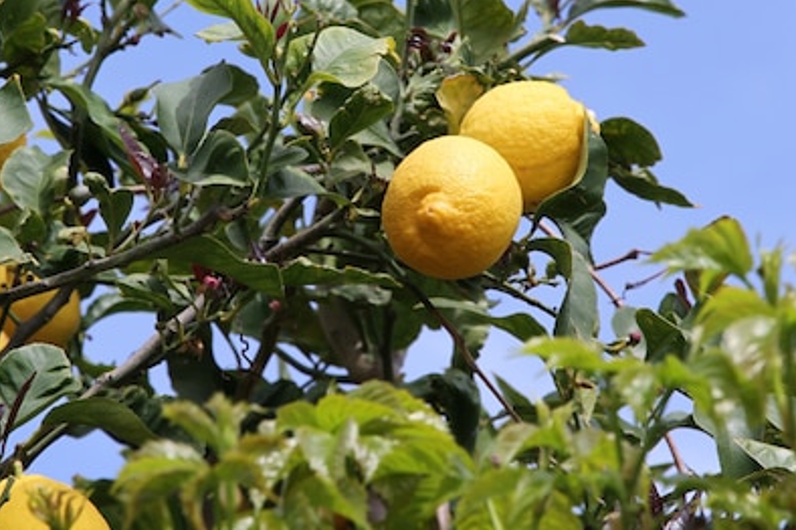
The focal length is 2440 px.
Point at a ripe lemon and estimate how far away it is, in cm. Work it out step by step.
Location: (451, 207)
Edges: (421, 272), (479, 142)
Size in the image = √((479 − 421)² + (272 − 142)²) = 142 px
True size ≈ 6.6 cm
Distance = focal length × true size ÷ size in the image = 2440 × 6.6 ÷ 142 = 113.4 cm
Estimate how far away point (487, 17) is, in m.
1.259
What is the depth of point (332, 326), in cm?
139.5
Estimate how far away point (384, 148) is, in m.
1.229
